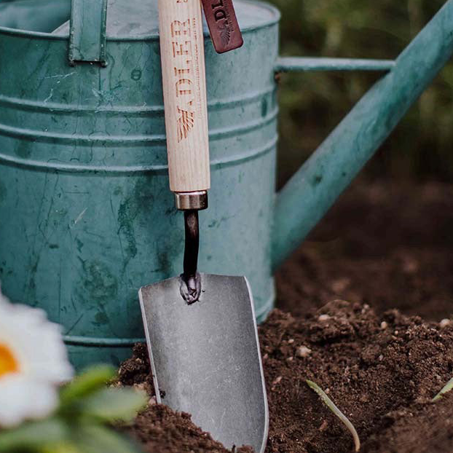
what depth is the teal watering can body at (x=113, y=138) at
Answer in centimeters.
The teal watering can body at (x=113, y=138) lies at roughly 84.2 cm from the camera.

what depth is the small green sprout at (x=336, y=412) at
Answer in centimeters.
The small green sprout at (x=336, y=412) lies at roughly 82.3 cm from the camera.

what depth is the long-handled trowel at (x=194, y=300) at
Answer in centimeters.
The long-handled trowel at (x=194, y=300) lies at roughly 85.8 cm from the camera.

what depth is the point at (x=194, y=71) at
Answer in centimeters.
The point at (x=194, y=71) lies at roughly 80.9 cm from the camera.

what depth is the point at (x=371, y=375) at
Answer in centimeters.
The point at (x=371, y=375) lies at roughly 85.9 cm from the camera.

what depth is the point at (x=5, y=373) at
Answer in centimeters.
The point at (x=5, y=373) lies at roughly 65.0 cm from the camera.

